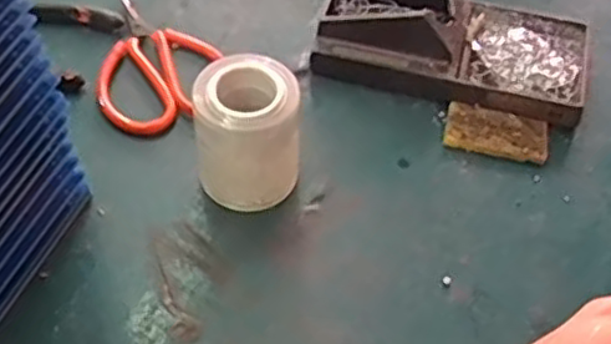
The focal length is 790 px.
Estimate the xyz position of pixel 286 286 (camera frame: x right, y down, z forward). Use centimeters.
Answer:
(-0.9, 5.6, 39.0)

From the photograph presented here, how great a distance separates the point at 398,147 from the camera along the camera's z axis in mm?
448

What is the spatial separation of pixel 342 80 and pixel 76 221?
0.17 meters

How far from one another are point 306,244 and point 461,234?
8.1 centimetres

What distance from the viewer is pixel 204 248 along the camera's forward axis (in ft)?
1.32

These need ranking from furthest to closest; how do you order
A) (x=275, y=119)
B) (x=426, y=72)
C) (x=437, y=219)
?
(x=426, y=72) > (x=437, y=219) > (x=275, y=119)

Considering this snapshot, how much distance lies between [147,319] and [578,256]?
219mm

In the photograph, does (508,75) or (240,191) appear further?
(508,75)

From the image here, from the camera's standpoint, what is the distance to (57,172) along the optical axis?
1.279ft

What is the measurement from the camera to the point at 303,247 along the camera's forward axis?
0.41m

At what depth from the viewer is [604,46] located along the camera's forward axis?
49.2cm

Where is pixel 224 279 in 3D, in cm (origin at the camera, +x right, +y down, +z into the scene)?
(-4.0, 5.3, 39.1)

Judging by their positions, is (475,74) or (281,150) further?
(475,74)

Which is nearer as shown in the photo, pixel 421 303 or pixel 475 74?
pixel 421 303

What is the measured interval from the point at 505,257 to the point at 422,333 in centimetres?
6.4

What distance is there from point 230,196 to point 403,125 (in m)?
0.12

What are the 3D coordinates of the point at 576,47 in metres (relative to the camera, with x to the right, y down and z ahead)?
(0.168, -0.077, 0.492)

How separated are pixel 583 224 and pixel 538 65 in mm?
106

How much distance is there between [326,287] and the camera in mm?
389

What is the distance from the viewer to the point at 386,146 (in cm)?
44.9

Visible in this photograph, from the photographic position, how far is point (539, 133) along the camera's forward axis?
0.45m

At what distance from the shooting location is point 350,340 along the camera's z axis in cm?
37.1

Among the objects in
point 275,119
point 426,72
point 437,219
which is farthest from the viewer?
point 426,72
